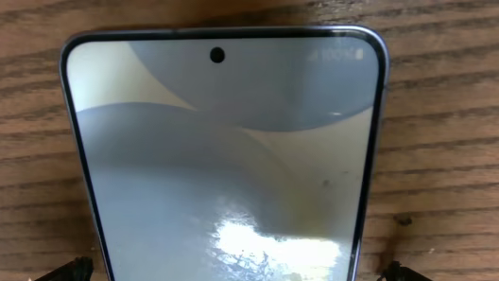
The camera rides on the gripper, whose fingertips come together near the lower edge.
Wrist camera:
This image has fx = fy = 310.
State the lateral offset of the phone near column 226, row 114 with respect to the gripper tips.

0.3 centimetres left

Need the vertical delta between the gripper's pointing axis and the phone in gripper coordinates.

5.1 centimetres up

